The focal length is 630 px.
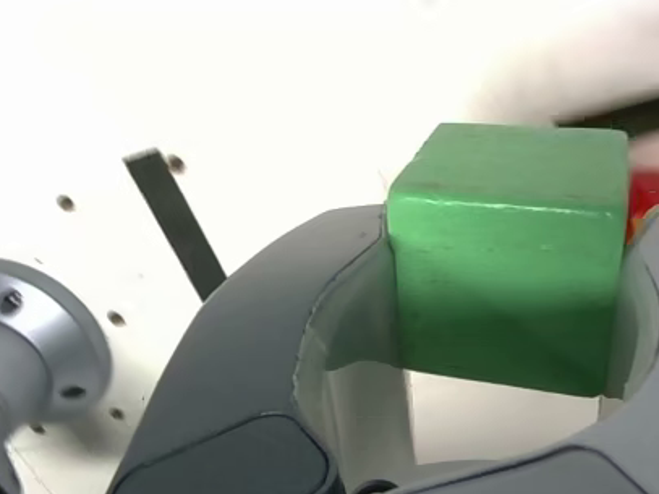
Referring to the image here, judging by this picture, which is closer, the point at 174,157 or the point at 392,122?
the point at 392,122

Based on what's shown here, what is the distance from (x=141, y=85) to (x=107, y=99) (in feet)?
0.061

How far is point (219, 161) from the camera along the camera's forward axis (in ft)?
0.973

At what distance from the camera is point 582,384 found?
105mm

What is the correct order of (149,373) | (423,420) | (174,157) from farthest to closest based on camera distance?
1. (149,373)
2. (423,420)
3. (174,157)

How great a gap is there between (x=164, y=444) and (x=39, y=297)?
0.972 ft

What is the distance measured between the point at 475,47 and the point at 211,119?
118mm

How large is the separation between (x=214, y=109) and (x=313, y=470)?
23.8cm

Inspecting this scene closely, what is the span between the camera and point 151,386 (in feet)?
1.211

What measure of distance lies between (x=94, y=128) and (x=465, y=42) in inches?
6.73

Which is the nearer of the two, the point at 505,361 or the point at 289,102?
the point at 505,361

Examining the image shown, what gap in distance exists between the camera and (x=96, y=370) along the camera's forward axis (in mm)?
358

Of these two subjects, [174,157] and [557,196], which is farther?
[174,157]

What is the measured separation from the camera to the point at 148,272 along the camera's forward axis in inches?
13.10

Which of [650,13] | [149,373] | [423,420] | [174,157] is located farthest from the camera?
[149,373]

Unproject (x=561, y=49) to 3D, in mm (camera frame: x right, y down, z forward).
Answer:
(91, -78, 243)

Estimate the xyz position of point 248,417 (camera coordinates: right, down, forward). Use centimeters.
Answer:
(-1.0, 2.0, 7.6)

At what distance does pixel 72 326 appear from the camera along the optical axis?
1.138ft

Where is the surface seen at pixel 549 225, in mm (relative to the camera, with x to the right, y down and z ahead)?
(34, -3, 95)

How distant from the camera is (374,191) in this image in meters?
0.287

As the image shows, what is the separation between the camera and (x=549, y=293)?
10.0cm

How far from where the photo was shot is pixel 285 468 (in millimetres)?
69

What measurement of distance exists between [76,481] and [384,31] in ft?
1.130
